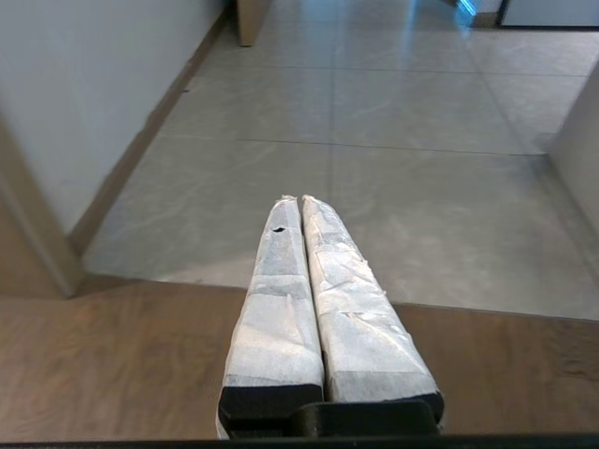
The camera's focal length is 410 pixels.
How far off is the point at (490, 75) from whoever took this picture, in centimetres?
Approx. 178.5 centimetres.

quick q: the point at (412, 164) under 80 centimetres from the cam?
No.

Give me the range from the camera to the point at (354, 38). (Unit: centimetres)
Approx. 208.4 centimetres.

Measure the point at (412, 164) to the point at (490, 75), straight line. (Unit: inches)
Approx. 31.3 inches.

